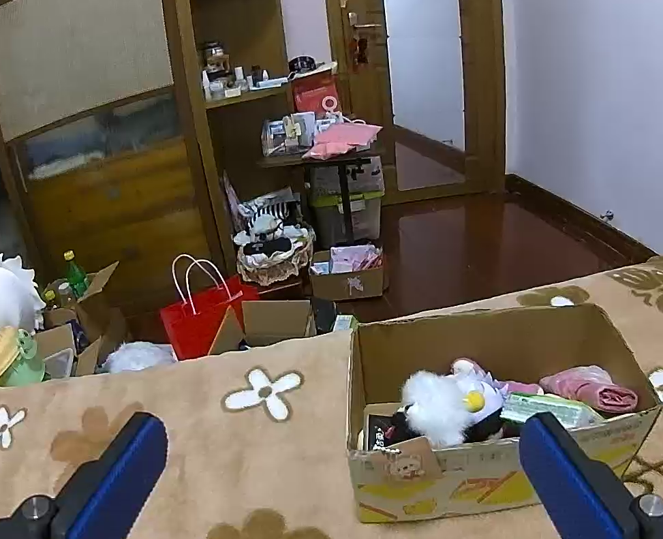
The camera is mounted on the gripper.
Q: Which object lies further away from the lens, the point at [19, 111] or the fluffy white plush toy near [437, 398]?
A: The point at [19, 111], it's more distant.
Q: Which object lies further away from the lens, the point at [120, 452] or the point at [52, 22]?
A: The point at [52, 22], it's more distant.
Q: Which object lies further away from the lens, the point at [634, 37] or the point at [644, 413]?
A: The point at [634, 37], it's more distant.
Q: Which object lies further away from the lens, the point at [578, 60] or the point at [165, 359]?
A: The point at [578, 60], it's more distant.
